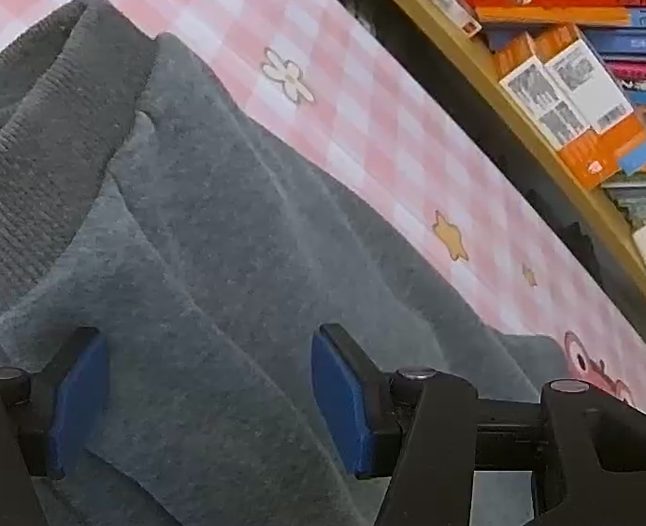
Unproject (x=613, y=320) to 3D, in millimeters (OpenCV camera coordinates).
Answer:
(280, 60, 635)

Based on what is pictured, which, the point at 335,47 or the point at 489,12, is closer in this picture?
the point at 335,47

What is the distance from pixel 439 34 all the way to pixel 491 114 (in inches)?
4.68

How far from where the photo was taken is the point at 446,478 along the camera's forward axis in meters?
0.080

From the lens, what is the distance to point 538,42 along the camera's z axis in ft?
1.868

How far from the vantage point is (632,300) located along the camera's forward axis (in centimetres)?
77.7

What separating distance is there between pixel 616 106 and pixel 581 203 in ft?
0.318

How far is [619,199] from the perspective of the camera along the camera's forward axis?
68.1cm

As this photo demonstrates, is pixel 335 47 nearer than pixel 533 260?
Yes

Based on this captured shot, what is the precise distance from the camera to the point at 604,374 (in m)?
0.536

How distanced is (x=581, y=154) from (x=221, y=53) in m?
0.382

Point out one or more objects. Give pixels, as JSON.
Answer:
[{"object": "grey garment", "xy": [213, 240]}]

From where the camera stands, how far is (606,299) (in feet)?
2.106

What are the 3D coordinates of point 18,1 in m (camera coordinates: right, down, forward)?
(-0.119, -0.102, 0.245)

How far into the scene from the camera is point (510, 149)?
629mm

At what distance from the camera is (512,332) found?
0.440 m

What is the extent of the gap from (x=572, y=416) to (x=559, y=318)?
0.450 m
